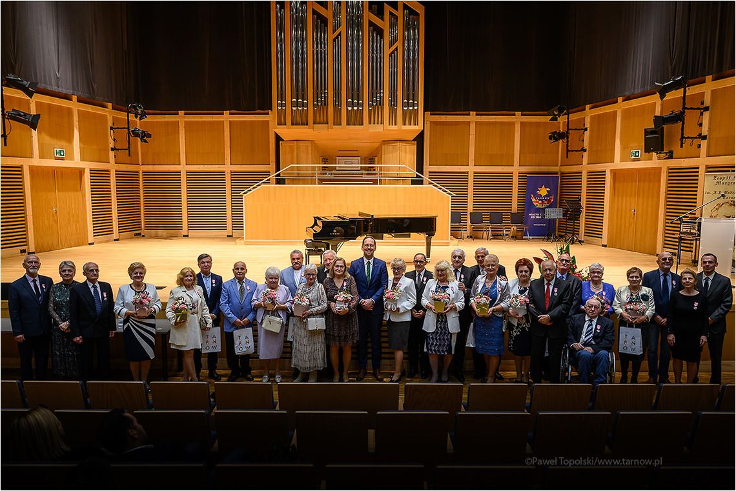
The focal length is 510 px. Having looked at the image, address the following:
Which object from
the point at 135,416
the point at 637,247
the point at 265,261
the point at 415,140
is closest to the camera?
the point at 135,416

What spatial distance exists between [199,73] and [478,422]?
13243 mm

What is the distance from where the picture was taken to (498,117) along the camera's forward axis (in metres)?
14.8

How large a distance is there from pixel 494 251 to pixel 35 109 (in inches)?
418

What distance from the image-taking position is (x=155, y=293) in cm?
492

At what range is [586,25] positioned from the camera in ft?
39.8

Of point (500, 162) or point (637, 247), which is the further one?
point (500, 162)

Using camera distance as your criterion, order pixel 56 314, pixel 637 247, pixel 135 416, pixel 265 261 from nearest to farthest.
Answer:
pixel 135 416, pixel 56 314, pixel 265 261, pixel 637 247

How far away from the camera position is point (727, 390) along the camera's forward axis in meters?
3.59

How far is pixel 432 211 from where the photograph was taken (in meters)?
12.3

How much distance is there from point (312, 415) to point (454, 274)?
8.60 feet

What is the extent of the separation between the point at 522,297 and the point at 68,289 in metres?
4.32

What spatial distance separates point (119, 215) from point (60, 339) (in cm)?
1014

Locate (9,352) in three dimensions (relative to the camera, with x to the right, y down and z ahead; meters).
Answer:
(-4.13, 1.23, 5.89)

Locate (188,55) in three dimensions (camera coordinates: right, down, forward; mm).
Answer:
(-4817, -5085, 13727)

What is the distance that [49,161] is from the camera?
11641mm

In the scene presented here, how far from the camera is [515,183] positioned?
1495 cm

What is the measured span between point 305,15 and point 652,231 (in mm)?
9552

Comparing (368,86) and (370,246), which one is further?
(368,86)

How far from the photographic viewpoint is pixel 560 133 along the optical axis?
13711 mm

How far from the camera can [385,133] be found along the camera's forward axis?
12.9 metres

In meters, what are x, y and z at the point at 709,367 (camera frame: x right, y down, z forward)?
(3.90, 1.39, 5.86)

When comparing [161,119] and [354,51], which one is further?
[161,119]
